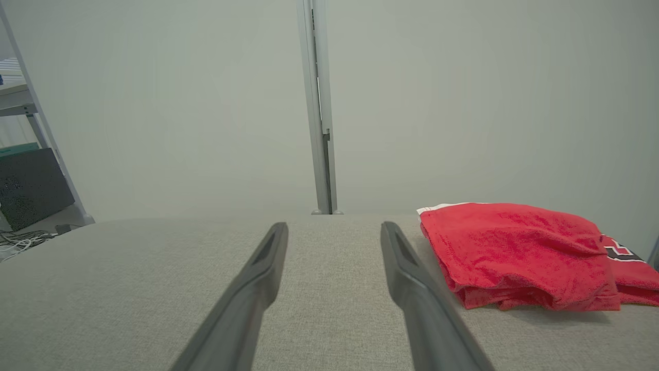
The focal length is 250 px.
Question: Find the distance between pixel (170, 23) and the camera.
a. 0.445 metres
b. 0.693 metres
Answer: b

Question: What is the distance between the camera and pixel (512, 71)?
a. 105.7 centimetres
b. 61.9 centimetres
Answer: b

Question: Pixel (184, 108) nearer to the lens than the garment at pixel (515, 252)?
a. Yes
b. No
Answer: b

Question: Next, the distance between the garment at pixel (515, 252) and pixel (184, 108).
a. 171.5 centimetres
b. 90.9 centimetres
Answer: b

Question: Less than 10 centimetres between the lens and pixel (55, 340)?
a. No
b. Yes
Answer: a

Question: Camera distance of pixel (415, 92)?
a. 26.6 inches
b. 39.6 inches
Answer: a

